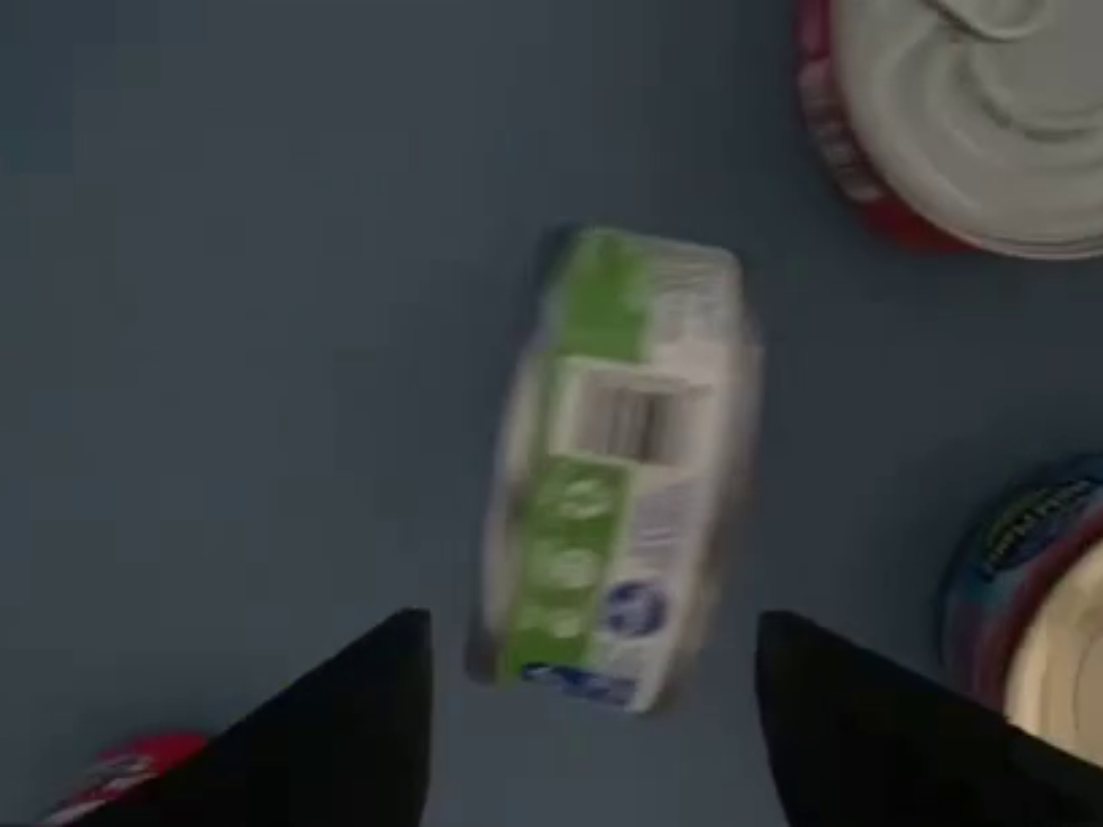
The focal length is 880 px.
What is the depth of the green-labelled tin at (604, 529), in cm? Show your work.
Physical span ≈ 6.4 cm
Edge pixels: (566, 694), (672, 241)
Span in pixels = √((672 − 566)² + (694 − 241)²) = 465 px
Depth = focal length × physical span / span in pixels = 880 × 6.4 / 465 = 12.1 cm
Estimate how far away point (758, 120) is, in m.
0.19
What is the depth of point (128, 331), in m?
0.21
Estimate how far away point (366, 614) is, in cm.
22.3
